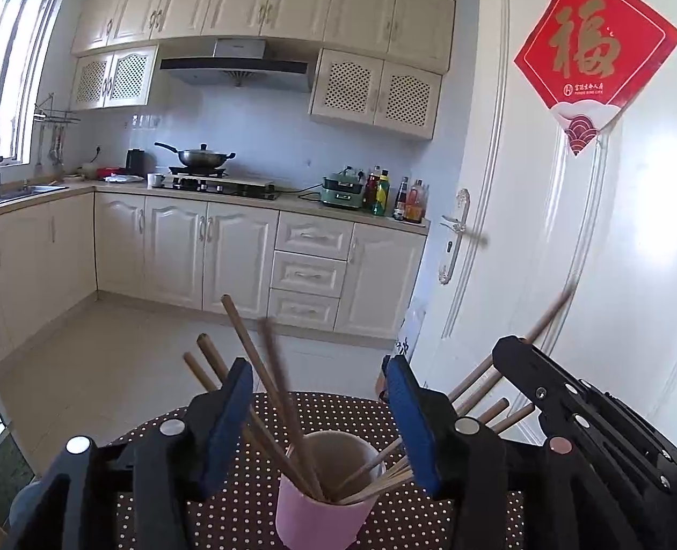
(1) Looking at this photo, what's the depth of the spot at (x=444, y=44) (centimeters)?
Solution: 135 centimeters.
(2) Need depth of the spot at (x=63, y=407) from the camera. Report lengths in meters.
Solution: 0.84 meters.
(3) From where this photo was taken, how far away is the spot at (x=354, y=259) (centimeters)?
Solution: 161 centimeters.
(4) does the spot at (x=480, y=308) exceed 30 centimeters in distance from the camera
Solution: Yes.
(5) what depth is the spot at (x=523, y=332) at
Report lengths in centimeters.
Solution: 52 centimeters.
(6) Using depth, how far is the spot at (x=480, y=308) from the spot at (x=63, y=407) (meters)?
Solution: 1.37 meters.
